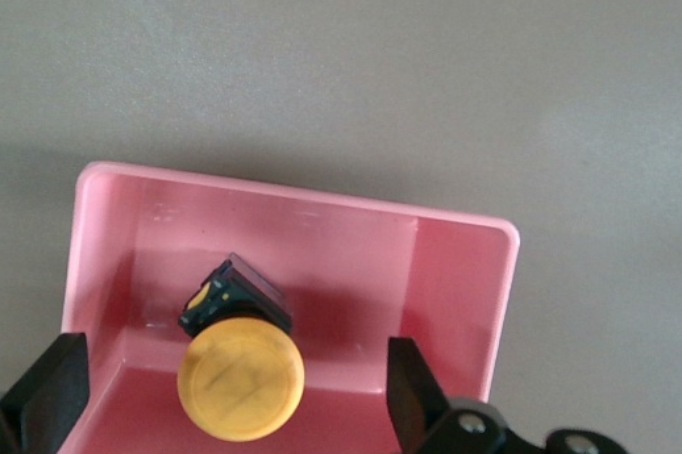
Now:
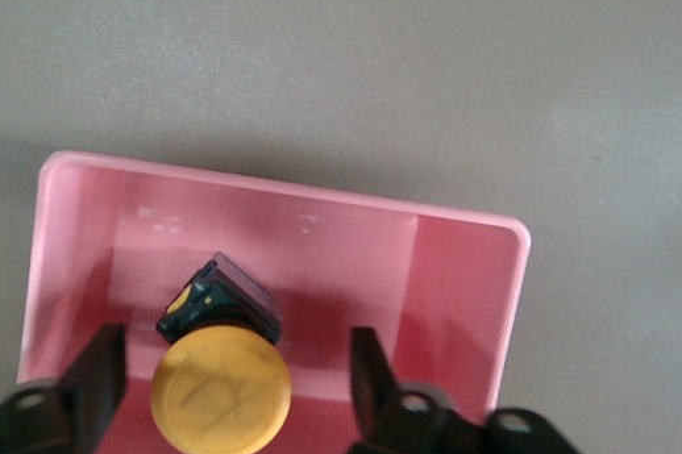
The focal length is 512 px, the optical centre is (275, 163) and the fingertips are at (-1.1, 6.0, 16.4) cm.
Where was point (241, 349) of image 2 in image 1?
[260, 339]
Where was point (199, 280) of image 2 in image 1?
[217, 278]
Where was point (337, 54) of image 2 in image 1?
[342, 68]
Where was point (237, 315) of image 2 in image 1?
[254, 309]
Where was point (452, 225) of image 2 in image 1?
[449, 226]
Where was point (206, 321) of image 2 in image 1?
[226, 314]
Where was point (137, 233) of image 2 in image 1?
[156, 235]
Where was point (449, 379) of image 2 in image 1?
[448, 370]
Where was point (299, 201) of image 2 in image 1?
[308, 205]
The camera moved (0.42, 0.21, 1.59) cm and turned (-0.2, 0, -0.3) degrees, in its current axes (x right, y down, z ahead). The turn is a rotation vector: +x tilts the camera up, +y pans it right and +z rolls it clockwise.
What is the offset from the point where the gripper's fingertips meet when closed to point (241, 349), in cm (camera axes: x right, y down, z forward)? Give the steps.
Same point in image 1: (260, 339)
Lens distortion: small
With the camera's turn undone = (260, 339) rotated by (0.2, 0, 0.3) degrees = (259, 337)
Shift in x = 259 - 241 = 18 px
Pixels from centre = 259 - 275 = -16 px
Depth = (focal length · move right - pixels from centre · move ahead) / shift = (512 · 0.42 - (-16) · 1.59) / 18 = (215.04 - (-25.44)) / 18 = 240.48 / 18 = 13.4 cm
Right of the camera = (x - centre x) · depth / focal length = (241 - 275) · 13.4 / 512 = -0.9 cm
Down from the camera = (y - centre y) · depth / focal length = (349 - 163) · 13.4 / 512 = 4.9 cm
From the fingertips = (right, down, depth) - fingertips = (-0.9, 4.9, 13.4) - (-1.1, 6.0, 16.4) = (0.2, -1.1, -3.0) cm
Is that point where the fingertips would close? maybe
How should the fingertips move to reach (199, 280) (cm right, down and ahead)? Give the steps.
Same point in image 1: (217, 278)
Lens distortion: small
With the camera's turn undone = (217, 278) rotated by (0.2, 0, 0.3) degrees = (216, 276)
Shift in x = 216 - 199 = 17 px
Pixels from centre = 216 - 275 = -59 px
Depth = (focal length · move right - pixels from centre · move ahead) / shift = (512 · 0.42 - (-59) · 1.59) / 17 = (215.04 - (-93.81)) / 17 = 308.85 / 17 = 18.2 cm
Right of the camera = (x - centre x) · depth / focal length = (199 - 275) · 18.2 / 512 = -2.7 cm
Down from the camera = (y - centre y) · depth / focal length = (280 - 163) · 18.2 / 512 = 4.2 cm
From the fingertips = (right, down, depth) - fingertips = (-2.7, 4.2, 18.2) - (-1.1, 6.0, 16.4) = (-1.6, -1.8, 1.8) cm
Is that point where the fingertips would close? no
